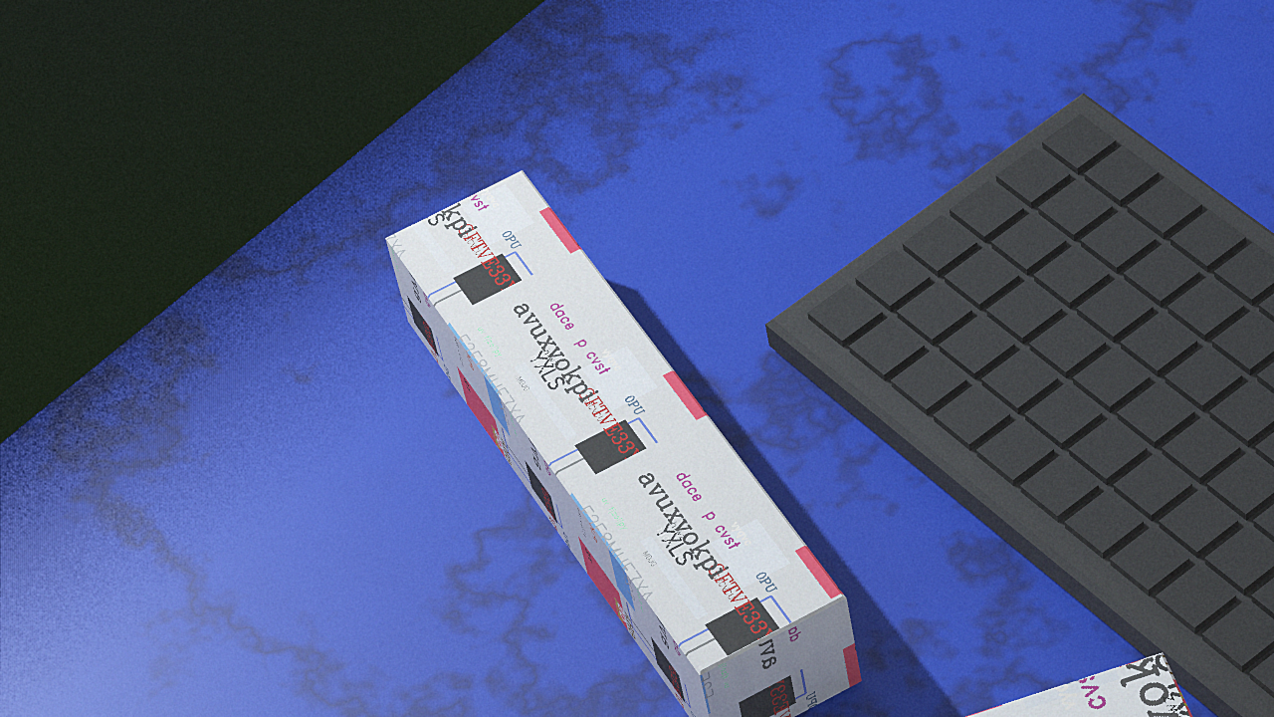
Could you tell me how far apart the box at column 623, row 459 and point column 915, row 351 really are?
roughly 0.10 metres
I want to know how far the box at column 623, row 459 is from the camera.
roughly 1.42 metres
What's the camera's distance to point column 392, row 585?
roughly 1.46 metres
Distance of point column 864, row 490 from the lens?
roughly 1.46 metres
Please tell me the depth of point column 507, row 513 as seen from the camera.
roughly 1.47 metres
How far into the scene is point column 1090, row 265, counting from the camera?
roughly 1.48 metres
Say the depth of point column 981, row 442.
roughly 1.44 metres
